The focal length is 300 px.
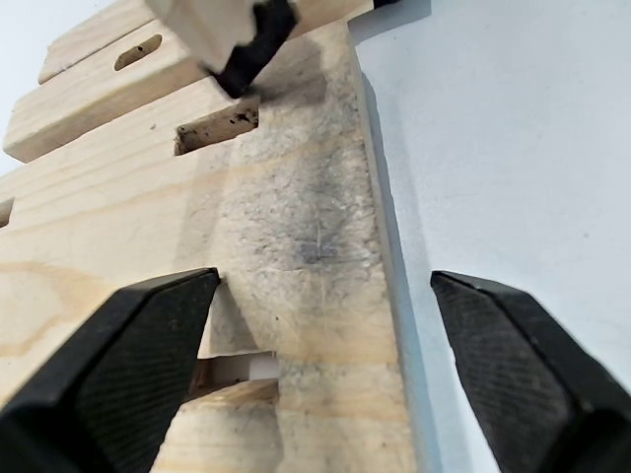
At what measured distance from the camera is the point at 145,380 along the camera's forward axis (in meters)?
0.063

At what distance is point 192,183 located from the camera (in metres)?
0.115

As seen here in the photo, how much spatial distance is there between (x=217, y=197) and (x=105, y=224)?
5.3cm

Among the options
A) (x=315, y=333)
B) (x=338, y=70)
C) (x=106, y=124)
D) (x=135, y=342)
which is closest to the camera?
(x=135, y=342)

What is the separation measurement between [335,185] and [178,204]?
0.203ft

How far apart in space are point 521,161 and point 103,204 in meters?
0.170

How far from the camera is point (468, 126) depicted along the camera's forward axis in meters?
0.125

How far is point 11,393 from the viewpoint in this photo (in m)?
0.110

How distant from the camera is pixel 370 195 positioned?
0.091 m

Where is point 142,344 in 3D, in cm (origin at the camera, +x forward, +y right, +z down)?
(6.3, -3.8, 1.8)

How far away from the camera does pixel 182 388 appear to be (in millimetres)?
76

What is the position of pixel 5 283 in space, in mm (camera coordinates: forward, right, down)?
(131, -141, 11)

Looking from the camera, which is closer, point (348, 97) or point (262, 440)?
point (262, 440)

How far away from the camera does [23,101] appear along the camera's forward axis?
17.4 cm

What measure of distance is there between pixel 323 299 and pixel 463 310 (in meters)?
0.038

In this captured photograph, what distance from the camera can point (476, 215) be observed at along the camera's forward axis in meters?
0.113

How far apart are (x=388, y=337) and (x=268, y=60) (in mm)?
116

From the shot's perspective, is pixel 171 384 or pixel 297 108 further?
pixel 297 108

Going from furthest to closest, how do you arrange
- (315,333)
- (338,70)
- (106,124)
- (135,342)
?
(106,124) > (338,70) > (315,333) > (135,342)

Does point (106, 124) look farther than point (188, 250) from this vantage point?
Yes

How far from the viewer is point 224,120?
0.423 feet

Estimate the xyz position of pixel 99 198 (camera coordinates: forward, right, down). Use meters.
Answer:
(0.130, -0.096, -0.026)

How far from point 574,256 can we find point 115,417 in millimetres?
133
